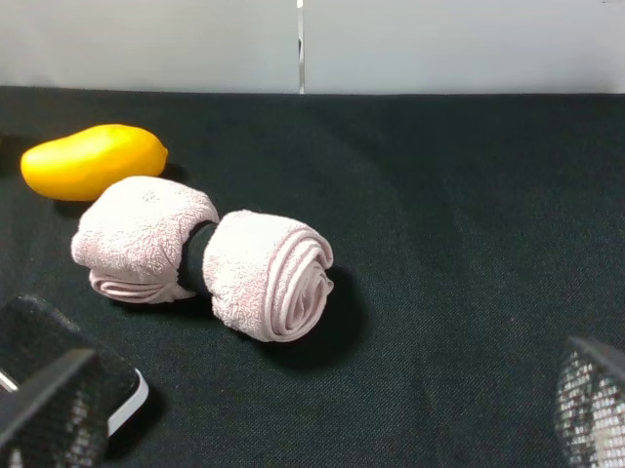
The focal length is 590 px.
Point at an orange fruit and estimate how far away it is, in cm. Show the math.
Location: (93, 159)
Edges: (27, 184), (160, 141)
Span in pixels = √((160 − 27)² + (184 − 141)²) = 140 px
Real span ≈ 11.6 cm
Distance from the camera = focal length × real span ÷ span in pixels = 590 × 11.6 ÷ 140 = 48.9 cm
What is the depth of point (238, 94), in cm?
65.9
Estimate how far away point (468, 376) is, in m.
0.421
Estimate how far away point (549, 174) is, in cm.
57.0
